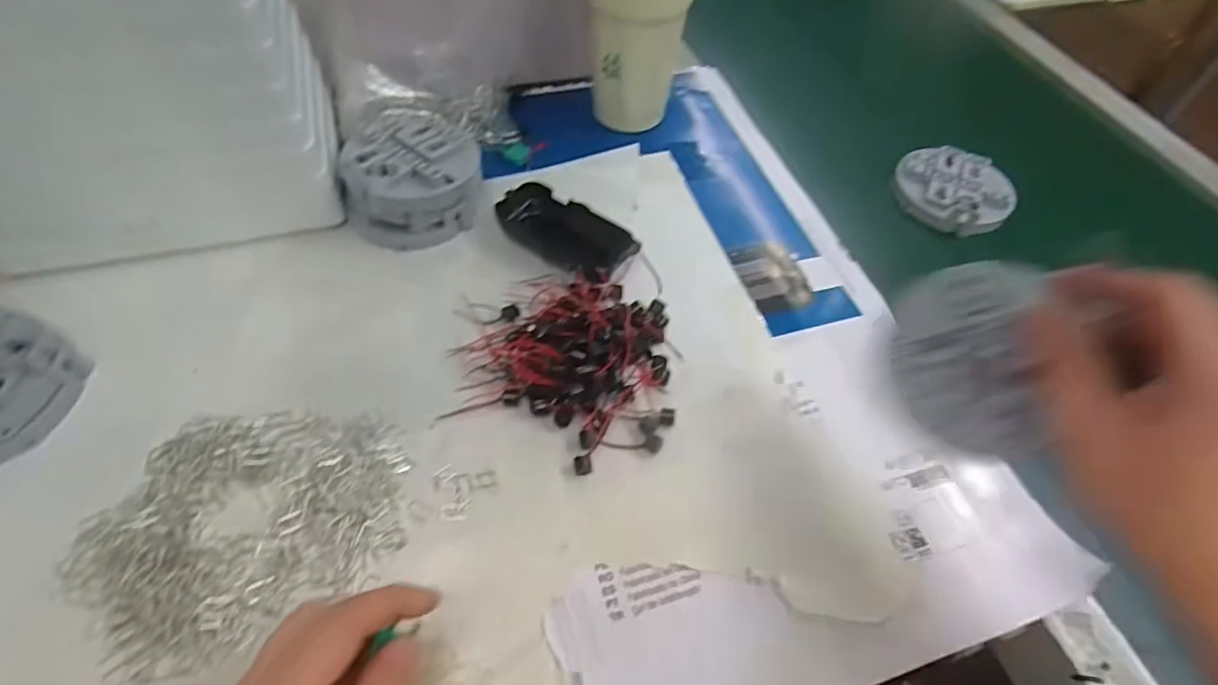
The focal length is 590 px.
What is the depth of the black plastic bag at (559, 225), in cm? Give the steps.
Edges: (504, 193), (622, 264)
Actual size ≈ 10.9 cm
Size in pixels = sqrt((622 - 504)^2 + (264 - 193)^2) = 138 px
Distance = focal length * actual size / size in pixels = 590 * 10.9 / 138 = 46.6 cm
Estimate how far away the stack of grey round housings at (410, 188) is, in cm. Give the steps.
Edges: (339, 176), (482, 176)
Actual size ≈ 11.4 cm
Size in pixels = 482 - 339 = 143 px
Distance = focal length * actual size / size in pixels = 590 * 11.4 / 143 = 47.0 cm
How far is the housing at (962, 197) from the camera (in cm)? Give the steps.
Edges: (894, 191), (1016, 191)
Actual size ≈ 11.3 cm
Size in pixels = 1016 - 894 = 122 px
Distance = focal length * actual size / size in pixels = 590 * 11.3 / 122 = 54.6 cm
